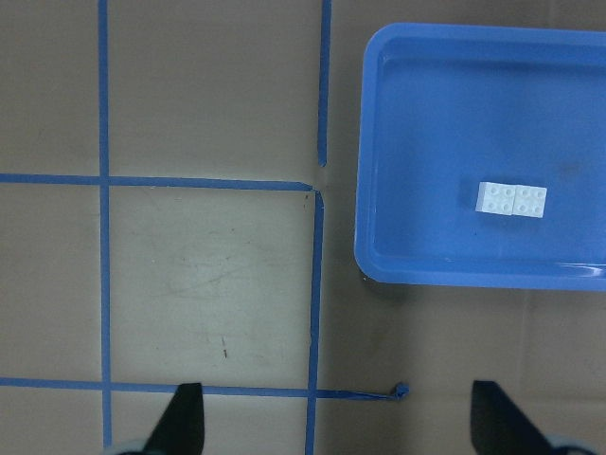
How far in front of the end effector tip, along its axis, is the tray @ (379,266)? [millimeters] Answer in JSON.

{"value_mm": 306}

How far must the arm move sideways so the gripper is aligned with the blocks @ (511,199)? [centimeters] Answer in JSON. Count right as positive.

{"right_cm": 20.7}

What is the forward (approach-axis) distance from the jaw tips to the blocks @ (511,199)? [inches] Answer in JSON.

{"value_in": 12.3}

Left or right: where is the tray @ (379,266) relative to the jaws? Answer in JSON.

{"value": "right"}

